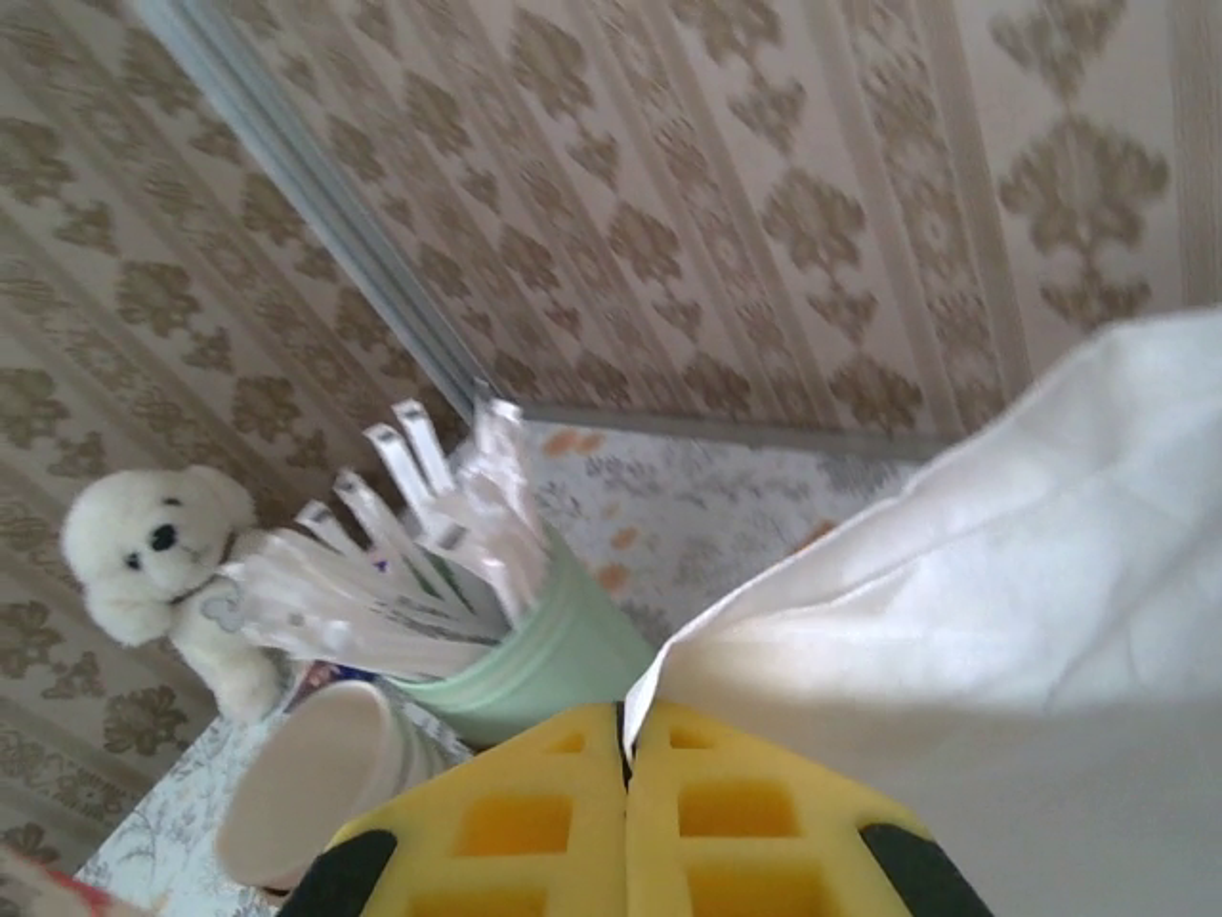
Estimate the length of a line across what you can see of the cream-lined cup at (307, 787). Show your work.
Real size ≈ 9.2 cm
Edges: (218, 858), (399, 715)
Apparent size = √((399 − 218)² + (858 − 715)²) = 231 px
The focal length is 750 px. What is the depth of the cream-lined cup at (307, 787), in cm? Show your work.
Depth = focal length × real size ÷ apparent size = 750 × 9.2 ÷ 231 = 29.9 cm
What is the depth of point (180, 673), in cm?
70.8
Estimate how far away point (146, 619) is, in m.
0.588
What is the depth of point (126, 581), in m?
0.572
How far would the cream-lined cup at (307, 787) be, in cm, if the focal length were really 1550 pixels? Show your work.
Depth = focal length × real size ÷ apparent size = 1550 × 9.2 ÷ 231 = 61.7 cm
